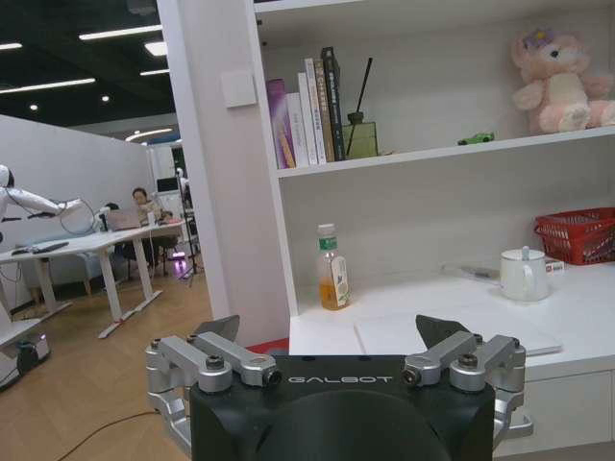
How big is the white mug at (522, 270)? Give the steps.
True span ≈ 12.0 cm
Opposite edges: (518, 248), (529, 302)
Span in pixels = √((529 - 518)² + (302 - 248)²) = 55 px
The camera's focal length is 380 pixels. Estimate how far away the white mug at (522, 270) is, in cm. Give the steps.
Distance = focal length · true span / span in pixels = 380 · 12.0 / 55 = 82.9 cm
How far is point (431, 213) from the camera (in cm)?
110.7
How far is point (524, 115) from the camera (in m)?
1.066
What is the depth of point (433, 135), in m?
1.069
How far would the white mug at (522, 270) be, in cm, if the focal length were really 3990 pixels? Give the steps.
Distance = focal length · true span / span in pixels = 3990 · 12.0 / 55 = 870.5 cm
